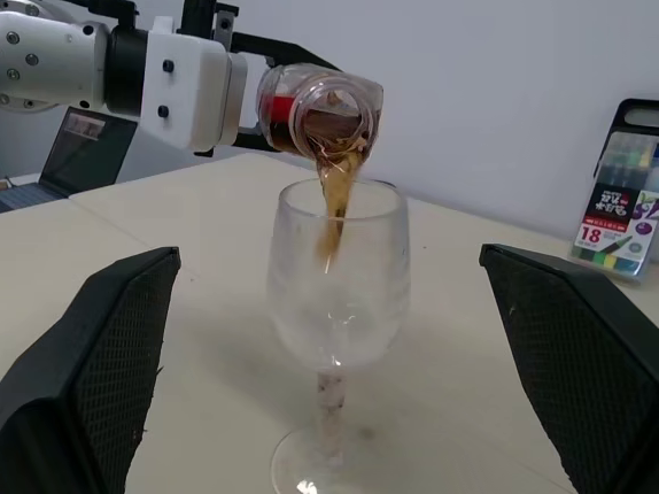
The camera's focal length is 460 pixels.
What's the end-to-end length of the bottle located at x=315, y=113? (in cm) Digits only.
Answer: 6.3
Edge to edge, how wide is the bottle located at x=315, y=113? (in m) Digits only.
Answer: 0.044
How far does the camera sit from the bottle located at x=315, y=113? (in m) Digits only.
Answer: 0.214
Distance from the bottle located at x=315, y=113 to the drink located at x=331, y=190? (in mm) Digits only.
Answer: 37
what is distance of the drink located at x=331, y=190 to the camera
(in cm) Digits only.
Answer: 21.5
